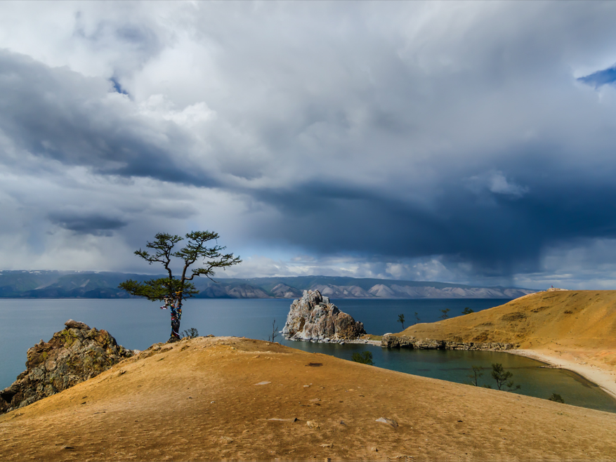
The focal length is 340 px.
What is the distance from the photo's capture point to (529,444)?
9573 millimetres

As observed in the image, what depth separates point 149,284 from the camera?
32307mm

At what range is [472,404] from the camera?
13.6 metres

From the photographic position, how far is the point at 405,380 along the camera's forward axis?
690 inches

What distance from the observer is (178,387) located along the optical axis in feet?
49.5

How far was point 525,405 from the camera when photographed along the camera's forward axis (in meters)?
14.8

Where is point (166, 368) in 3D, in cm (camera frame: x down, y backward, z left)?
(765, -1850, 769)

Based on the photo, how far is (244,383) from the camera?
15123 millimetres

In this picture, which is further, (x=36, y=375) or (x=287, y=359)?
(x=36, y=375)

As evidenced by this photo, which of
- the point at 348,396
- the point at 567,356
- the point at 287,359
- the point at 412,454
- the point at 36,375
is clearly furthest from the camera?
the point at 567,356

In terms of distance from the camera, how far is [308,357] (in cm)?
2082

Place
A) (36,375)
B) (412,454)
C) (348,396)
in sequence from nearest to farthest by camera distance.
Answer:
(412,454) < (348,396) < (36,375)

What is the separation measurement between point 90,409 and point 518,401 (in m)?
18.1

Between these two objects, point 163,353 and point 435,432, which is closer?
point 435,432

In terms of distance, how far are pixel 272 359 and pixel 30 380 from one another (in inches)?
688

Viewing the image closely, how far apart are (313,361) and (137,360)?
38.1 feet

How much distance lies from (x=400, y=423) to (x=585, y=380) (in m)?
65.0

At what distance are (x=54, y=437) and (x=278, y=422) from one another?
5.51 meters

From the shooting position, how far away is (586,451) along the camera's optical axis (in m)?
9.45

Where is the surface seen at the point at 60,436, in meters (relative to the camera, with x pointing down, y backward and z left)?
(5.01, -8.21, 5.98)

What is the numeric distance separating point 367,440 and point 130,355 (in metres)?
23.8

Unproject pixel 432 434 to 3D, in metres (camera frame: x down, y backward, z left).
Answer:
(5.92, -9.68, -3.58)

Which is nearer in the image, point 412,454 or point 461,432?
point 412,454
